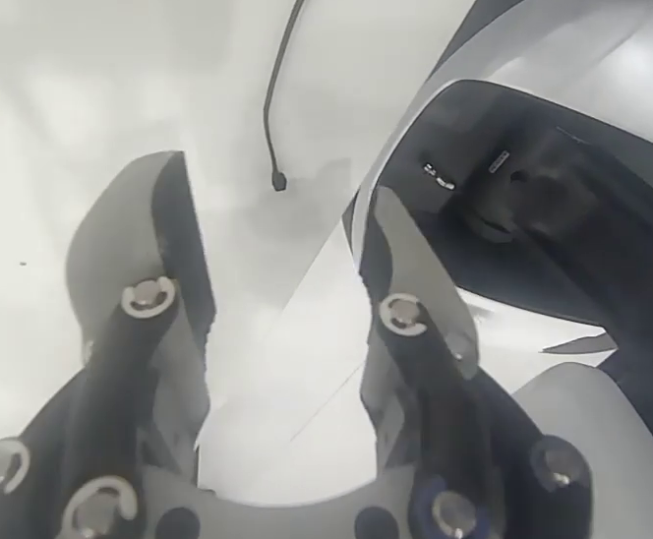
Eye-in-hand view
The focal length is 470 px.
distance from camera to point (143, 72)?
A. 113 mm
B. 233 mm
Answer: A
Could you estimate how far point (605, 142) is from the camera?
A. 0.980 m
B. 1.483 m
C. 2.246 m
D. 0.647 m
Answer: D
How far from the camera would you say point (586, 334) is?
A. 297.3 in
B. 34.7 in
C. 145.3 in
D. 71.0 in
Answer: B
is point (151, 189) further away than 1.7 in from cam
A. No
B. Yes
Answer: B
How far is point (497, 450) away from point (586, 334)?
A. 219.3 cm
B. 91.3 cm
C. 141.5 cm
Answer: B
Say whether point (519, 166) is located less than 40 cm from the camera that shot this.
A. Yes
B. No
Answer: B
